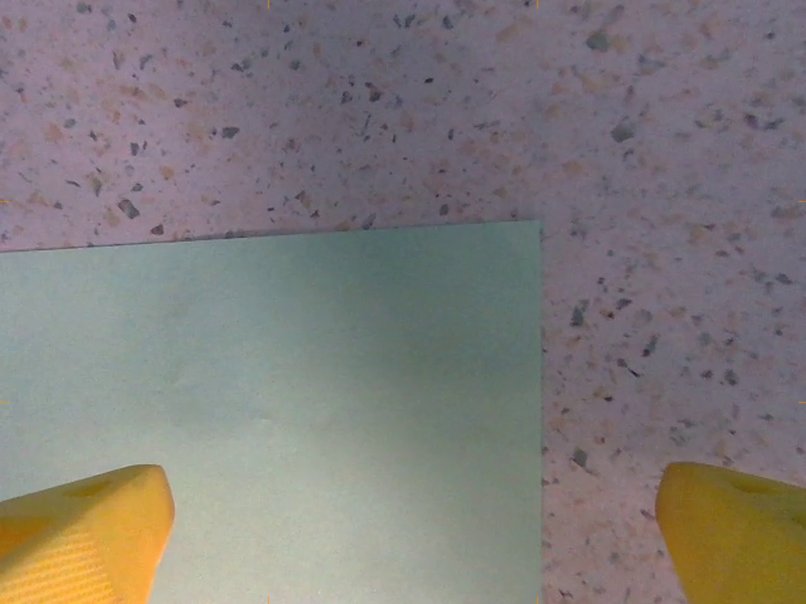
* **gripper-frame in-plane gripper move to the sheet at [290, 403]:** 2.7 cm left, 0.4 cm up.
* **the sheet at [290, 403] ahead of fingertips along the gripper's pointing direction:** 2.2 cm.
